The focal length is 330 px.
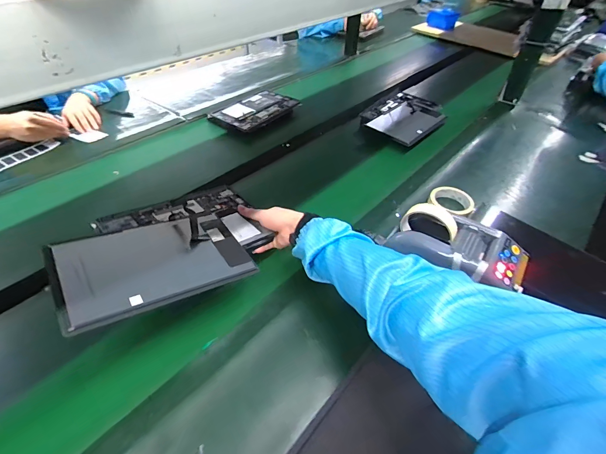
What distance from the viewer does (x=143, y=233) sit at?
50.9 cm

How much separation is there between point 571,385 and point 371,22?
197.3 centimetres

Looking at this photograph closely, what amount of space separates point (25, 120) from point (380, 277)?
976 millimetres

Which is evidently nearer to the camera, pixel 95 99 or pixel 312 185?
pixel 312 185

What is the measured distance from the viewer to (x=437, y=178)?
86.8 centimetres

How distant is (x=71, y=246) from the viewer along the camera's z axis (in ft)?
1.466

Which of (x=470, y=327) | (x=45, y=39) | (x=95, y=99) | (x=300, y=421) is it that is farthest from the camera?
(x=95, y=99)

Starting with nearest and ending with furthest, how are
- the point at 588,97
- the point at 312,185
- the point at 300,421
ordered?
the point at 300,421 → the point at 312,185 → the point at 588,97

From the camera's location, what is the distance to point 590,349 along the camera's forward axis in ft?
0.685

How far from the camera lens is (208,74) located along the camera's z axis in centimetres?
136.2

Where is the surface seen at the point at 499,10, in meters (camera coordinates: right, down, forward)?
(1.319, -1.454, 2.193)

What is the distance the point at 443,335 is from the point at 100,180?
0.837m

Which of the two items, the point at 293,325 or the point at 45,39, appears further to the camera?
the point at 293,325

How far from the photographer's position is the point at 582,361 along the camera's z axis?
0.675 feet

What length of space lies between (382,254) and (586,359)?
0.811ft

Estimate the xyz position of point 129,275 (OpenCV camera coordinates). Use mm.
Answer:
(-233, 65, 438)

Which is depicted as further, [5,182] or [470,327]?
[5,182]

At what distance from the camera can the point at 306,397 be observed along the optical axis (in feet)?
1.553

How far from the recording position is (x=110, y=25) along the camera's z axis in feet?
0.682

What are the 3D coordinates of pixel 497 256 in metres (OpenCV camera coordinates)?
(0.294, 0.044, 0.493)

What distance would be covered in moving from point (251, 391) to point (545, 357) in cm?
37.6

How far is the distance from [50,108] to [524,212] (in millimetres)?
1423

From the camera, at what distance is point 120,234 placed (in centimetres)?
49.5
